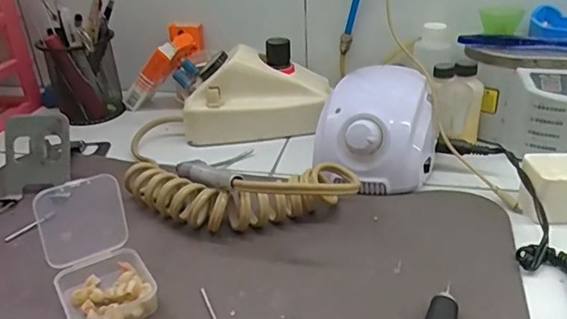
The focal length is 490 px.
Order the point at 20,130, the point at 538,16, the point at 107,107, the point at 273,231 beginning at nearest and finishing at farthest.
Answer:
1. the point at 273,231
2. the point at 20,130
3. the point at 538,16
4. the point at 107,107

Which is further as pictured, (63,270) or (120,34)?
(120,34)

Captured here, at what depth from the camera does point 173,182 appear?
0.395m

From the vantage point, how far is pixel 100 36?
56.6cm

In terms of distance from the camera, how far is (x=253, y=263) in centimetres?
35.9

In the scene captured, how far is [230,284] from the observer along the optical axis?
0.336m

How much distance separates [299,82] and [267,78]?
34 mm

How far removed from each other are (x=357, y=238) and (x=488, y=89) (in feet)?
0.720

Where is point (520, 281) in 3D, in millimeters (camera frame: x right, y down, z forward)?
(161, 83, 330)

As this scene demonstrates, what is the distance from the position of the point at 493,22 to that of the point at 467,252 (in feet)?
0.875

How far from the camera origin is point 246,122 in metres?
0.521

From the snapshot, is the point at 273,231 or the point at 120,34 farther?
the point at 120,34

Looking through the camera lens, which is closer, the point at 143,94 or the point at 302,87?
the point at 302,87

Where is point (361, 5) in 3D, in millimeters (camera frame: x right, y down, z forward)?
(89, -175, 554)

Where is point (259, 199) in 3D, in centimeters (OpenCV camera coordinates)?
(-1.9, 3.1, 37.3)

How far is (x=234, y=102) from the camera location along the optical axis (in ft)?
1.694

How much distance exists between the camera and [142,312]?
0.313 meters

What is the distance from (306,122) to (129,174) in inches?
7.86

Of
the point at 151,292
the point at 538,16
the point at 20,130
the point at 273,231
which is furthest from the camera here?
the point at 538,16

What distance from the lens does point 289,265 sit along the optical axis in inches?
13.97

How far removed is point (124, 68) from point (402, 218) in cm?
42.3

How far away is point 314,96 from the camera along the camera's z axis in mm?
517

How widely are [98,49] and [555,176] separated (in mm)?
492
